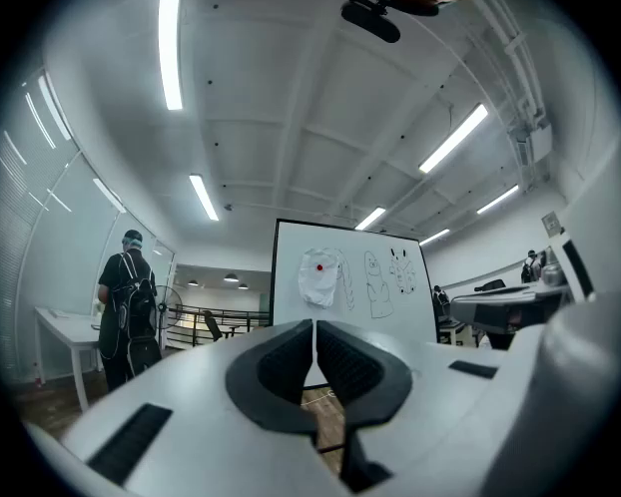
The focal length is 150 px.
ok so the spot at 199,232 and the spot at 398,242, which one is further away from the camera in this shot
Answer:
The spot at 199,232
Give me the direct distance from the spot at 235,191 to the spot at 199,232.
Answer:
186 cm
If I'm looking through this camera, how far away is the spot at 271,316?
Answer:
68 cm
